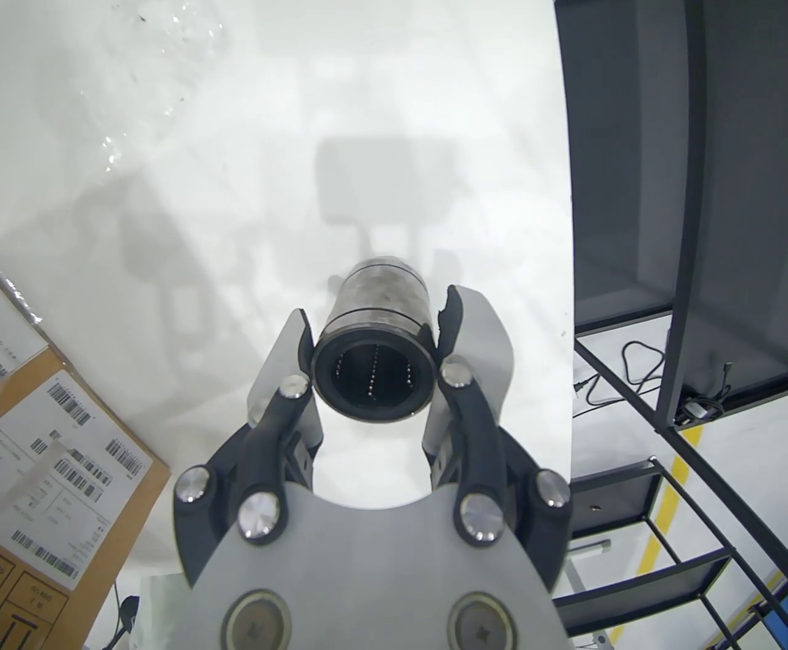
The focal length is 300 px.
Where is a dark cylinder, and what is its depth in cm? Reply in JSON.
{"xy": [373, 362], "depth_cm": 11.8}
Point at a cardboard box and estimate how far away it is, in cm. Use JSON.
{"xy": [80, 486], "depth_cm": 17.1}
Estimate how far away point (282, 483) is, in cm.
6.6
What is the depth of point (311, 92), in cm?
13.1
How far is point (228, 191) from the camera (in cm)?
14.8
